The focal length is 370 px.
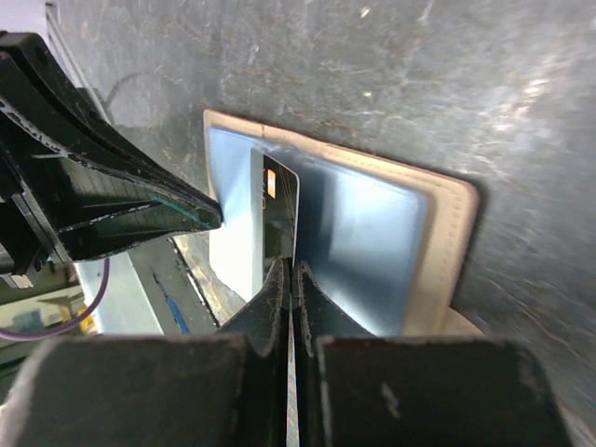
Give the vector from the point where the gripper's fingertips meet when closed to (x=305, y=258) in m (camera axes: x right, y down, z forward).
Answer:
(0.006, -0.003, 0.010)

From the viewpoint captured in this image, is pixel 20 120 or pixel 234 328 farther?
pixel 20 120

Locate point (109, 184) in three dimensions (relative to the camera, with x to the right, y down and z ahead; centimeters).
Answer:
(-9.1, -2.0, 17.7)

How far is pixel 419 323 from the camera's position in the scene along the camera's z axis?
0.121 metres

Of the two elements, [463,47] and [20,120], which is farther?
[20,120]

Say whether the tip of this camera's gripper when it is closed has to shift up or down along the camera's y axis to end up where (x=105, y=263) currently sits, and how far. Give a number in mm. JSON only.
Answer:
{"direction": "down", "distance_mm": 29}

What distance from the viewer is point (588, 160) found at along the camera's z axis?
82mm

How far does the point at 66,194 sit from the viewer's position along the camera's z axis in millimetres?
176

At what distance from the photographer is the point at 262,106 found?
172 mm

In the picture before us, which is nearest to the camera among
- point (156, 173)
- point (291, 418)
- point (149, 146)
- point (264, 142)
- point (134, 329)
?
point (291, 418)

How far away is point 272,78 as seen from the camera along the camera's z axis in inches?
6.41

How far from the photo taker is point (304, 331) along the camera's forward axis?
0.080 m

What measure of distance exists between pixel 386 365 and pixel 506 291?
8.6cm

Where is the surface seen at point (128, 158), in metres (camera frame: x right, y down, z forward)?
(-0.084, -0.033, 0.182)

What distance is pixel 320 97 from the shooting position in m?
0.142

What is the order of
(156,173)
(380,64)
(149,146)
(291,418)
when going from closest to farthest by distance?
(291,418) < (380,64) < (156,173) < (149,146)

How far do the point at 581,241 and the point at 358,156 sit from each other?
6.9 centimetres

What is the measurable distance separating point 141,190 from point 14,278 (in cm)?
6.9

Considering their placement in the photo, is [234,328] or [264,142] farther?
[264,142]

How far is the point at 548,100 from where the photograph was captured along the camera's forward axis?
85mm

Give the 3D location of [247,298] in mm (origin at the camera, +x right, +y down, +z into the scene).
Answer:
(-29, 43, 214)

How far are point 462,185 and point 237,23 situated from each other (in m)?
0.135

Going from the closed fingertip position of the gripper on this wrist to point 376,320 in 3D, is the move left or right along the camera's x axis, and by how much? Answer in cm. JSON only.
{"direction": "right", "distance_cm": 3.1}

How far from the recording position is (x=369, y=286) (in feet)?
0.435

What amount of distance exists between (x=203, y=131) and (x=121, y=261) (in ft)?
0.975

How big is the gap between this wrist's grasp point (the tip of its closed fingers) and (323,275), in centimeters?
1.4

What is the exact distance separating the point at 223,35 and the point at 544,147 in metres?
0.159
